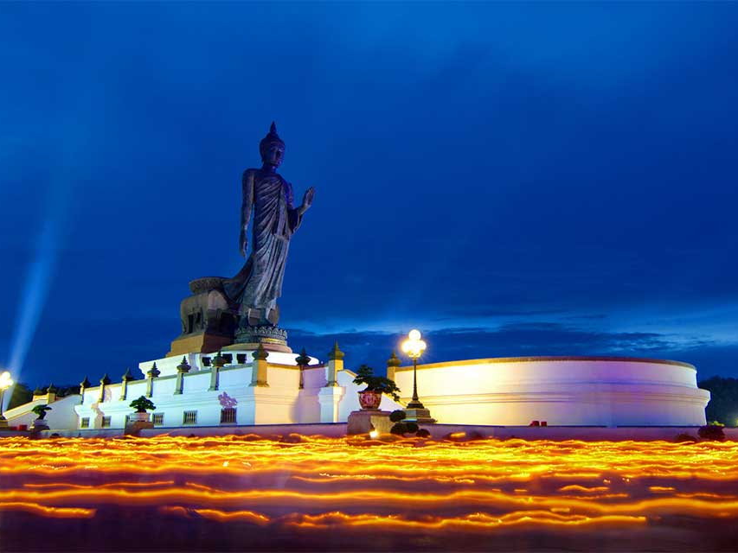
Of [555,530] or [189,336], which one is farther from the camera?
[189,336]

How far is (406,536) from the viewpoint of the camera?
21.3 ft

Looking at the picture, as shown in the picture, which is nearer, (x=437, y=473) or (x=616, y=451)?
(x=437, y=473)

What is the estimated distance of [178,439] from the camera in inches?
823

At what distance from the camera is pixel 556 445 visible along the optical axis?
18.4 meters

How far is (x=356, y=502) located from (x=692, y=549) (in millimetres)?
3827

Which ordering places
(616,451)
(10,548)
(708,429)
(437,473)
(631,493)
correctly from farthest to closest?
1. (708,429)
2. (616,451)
3. (437,473)
4. (631,493)
5. (10,548)

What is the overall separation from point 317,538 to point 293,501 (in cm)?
194

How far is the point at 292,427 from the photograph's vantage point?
19954mm

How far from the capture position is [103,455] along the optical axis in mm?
15601

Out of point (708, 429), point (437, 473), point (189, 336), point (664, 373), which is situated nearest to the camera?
point (437, 473)

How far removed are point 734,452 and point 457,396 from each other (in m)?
11.6

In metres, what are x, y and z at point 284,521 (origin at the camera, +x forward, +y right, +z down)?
(7.07, -0.92, 2.66)

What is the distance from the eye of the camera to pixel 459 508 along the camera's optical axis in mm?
7823

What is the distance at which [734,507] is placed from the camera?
808 centimetres

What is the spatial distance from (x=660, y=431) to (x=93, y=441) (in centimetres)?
1928

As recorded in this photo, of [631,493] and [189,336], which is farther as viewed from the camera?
[189,336]

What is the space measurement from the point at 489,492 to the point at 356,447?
771cm

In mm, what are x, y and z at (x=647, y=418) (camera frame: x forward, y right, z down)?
(25432, 10991, 5620)

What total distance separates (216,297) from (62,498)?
25.8m

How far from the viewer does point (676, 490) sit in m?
9.30

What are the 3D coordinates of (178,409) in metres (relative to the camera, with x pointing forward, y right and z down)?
(29.25, -8.51, 5.99)

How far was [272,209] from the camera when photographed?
34.1m
